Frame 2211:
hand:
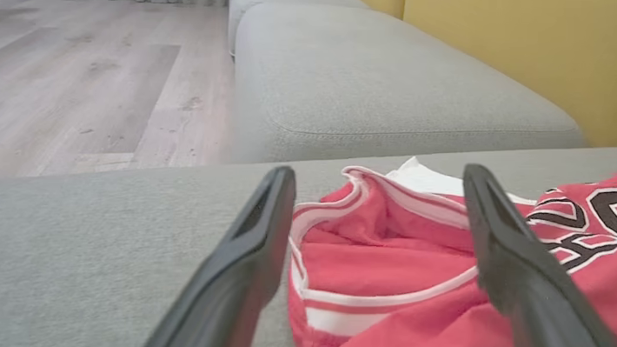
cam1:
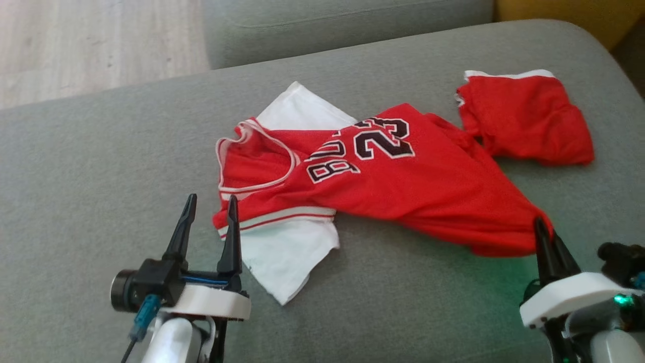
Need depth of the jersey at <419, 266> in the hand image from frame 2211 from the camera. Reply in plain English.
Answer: 23.2 centimetres, roughly.
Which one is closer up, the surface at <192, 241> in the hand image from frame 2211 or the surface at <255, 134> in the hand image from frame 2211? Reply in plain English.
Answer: Going with the surface at <192, 241> in the hand image from frame 2211.
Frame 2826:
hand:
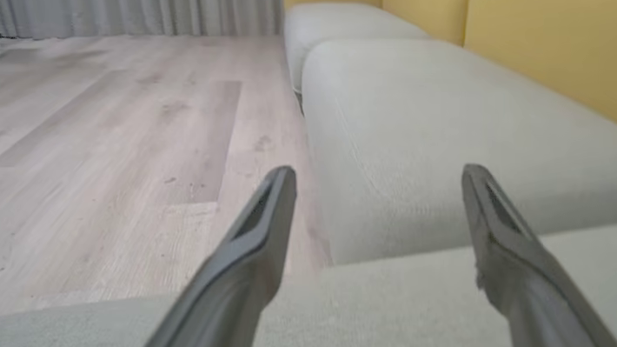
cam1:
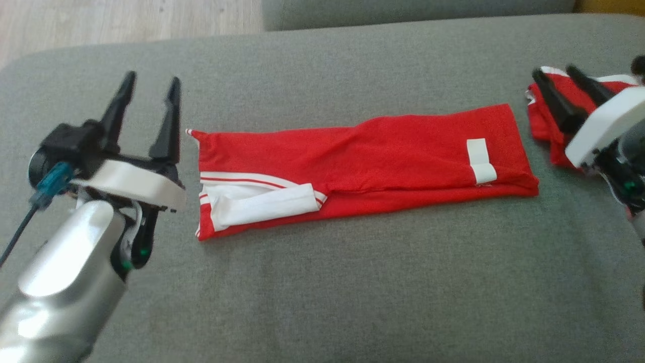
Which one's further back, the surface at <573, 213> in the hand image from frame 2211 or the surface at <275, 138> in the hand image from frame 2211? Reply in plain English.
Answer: The surface at <275, 138> in the hand image from frame 2211 is deeper.
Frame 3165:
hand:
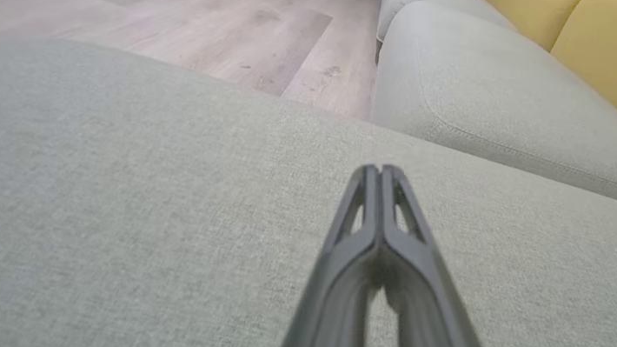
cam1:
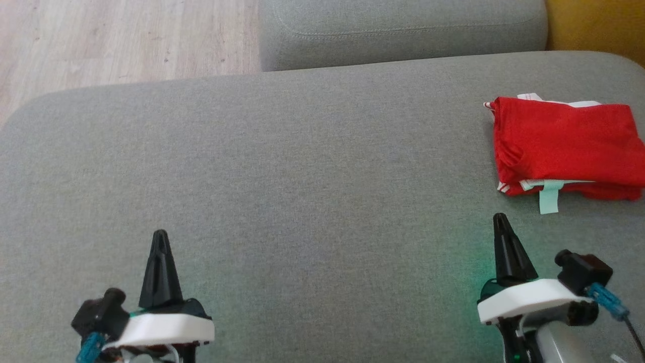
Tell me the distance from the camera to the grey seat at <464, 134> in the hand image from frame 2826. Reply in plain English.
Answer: Its depth is about 66.0 centimetres.
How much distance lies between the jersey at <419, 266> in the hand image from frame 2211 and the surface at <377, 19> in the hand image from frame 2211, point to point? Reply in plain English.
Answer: Roughly 117.5 centimetres in a straight line.
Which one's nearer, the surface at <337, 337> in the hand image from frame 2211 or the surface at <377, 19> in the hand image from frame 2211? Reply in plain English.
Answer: The surface at <337, 337> in the hand image from frame 2211 is the nearer one.
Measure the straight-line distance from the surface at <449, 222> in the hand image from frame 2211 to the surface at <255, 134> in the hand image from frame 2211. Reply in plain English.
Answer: I get 41.4 centimetres.
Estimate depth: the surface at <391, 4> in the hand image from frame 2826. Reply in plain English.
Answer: Somewhere near 234.8 centimetres.
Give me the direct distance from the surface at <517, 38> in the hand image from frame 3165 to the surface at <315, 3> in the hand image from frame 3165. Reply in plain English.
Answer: 140.8 centimetres or so.
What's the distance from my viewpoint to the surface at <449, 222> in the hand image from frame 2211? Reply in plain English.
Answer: It's 25.5 centimetres away.
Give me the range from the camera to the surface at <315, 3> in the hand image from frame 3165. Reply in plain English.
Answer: Estimated at 238.6 centimetres.
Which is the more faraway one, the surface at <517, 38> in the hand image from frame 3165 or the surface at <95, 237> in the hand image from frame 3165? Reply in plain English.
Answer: The surface at <517, 38> in the hand image from frame 3165 is farther.
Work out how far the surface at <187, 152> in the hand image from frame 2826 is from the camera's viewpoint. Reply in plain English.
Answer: Approximately 149.3 centimetres.
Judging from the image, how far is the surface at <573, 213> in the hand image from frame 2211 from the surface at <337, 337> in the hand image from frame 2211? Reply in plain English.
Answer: About 15.9 centimetres apart.
